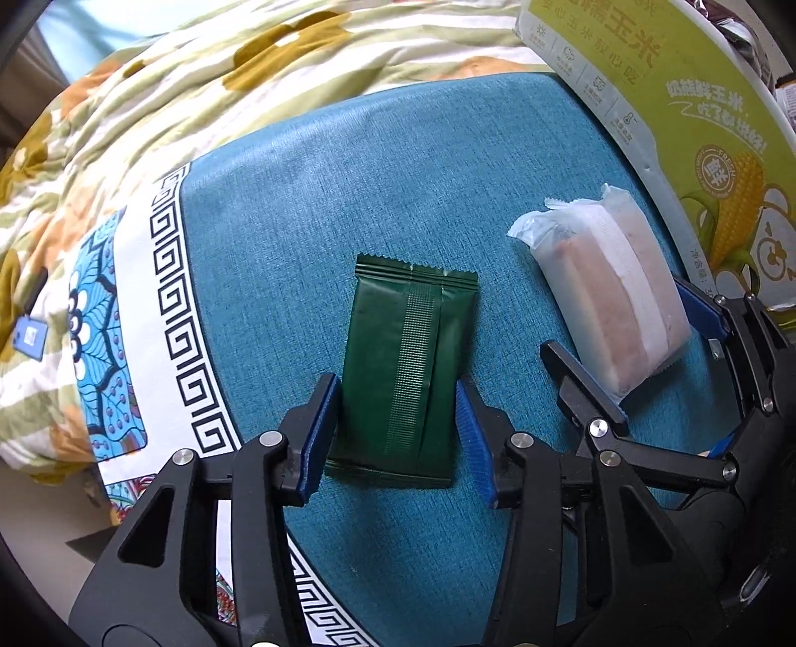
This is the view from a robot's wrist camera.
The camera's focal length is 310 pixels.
Query: If the gripper fingers can only open to 0.9 inches, is the dark green packet too wide to fit between them? Answer yes or no.
Result: yes
Query: In this photo, would you say the dark green packet is down or up from the teal cloth near (x=398, y=174)?
Result: down
